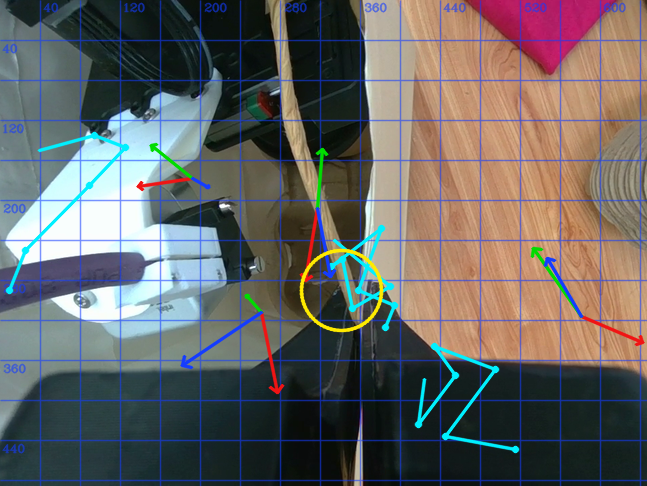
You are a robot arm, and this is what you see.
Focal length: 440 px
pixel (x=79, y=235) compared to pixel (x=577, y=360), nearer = pixel (x=79, y=235)
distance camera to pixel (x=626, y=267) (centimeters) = 40.2
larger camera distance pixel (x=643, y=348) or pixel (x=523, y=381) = pixel (x=643, y=348)
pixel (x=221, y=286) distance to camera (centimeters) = 12.2
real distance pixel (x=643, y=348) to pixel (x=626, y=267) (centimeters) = 8.4
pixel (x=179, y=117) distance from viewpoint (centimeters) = 13.6
